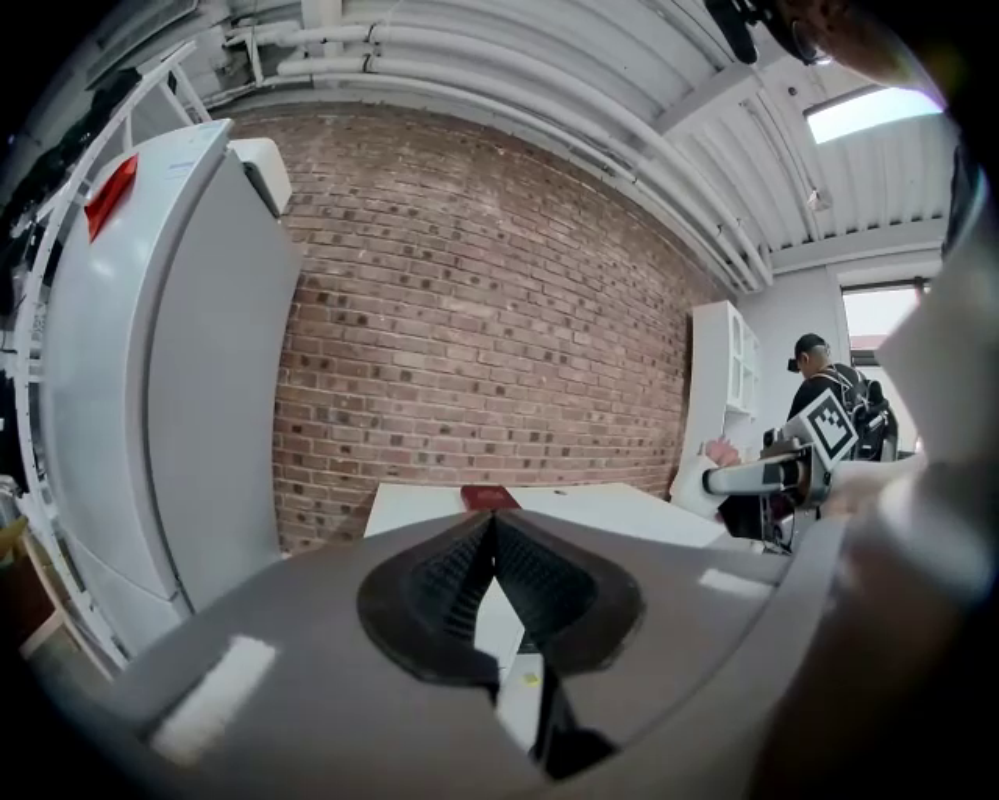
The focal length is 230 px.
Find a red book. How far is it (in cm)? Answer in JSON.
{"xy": [479, 499], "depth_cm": 72.7}
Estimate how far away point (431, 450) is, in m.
0.86
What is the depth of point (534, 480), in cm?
101.3
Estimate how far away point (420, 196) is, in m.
0.78
